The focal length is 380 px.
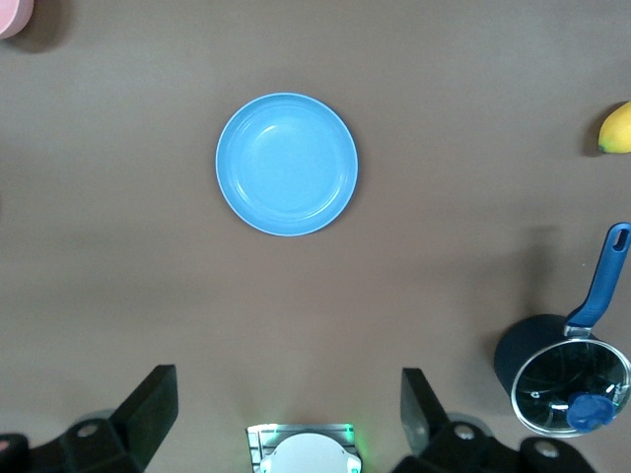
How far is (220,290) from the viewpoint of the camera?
0.617 metres

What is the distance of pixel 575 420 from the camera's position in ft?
1.698

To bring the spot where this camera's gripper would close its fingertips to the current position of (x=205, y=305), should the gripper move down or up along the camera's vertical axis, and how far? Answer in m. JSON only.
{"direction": "down", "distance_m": 0.052}

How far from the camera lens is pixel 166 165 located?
0.562 metres

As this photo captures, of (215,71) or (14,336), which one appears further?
(14,336)

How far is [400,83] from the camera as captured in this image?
0.517 m

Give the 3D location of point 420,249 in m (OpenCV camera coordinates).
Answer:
(0.157, 0.018, 0.585)

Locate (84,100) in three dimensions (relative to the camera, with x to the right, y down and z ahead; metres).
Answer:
(-0.334, -0.197, 0.540)

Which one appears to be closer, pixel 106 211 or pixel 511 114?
pixel 511 114

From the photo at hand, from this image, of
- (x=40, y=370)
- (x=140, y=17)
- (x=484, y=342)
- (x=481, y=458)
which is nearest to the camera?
(x=481, y=458)

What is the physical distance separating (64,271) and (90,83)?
301 millimetres

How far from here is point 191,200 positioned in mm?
576

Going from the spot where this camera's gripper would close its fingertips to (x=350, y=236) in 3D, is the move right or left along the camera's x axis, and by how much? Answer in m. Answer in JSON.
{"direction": "right", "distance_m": 0.060}

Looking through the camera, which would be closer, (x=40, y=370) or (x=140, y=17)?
(x=140, y=17)

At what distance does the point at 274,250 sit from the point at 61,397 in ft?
1.624

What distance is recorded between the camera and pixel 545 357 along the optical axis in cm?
57.5

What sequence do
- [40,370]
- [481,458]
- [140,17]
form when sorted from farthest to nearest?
[40,370] > [140,17] > [481,458]

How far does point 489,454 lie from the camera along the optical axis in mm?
99

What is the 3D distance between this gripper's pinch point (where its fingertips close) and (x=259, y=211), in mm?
420

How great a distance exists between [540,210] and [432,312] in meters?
0.224

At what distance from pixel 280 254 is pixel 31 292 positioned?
1.403 ft

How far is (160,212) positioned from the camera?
583 millimetres

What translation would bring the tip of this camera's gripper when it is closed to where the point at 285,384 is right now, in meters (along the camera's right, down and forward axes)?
(-0.046, 0.197, 0.501)

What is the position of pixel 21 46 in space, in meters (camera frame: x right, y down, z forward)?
(-0.409, -0.264, 0.522)

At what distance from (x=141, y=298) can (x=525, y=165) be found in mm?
629

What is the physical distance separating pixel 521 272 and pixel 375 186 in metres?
0.267

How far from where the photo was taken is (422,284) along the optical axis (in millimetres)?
601
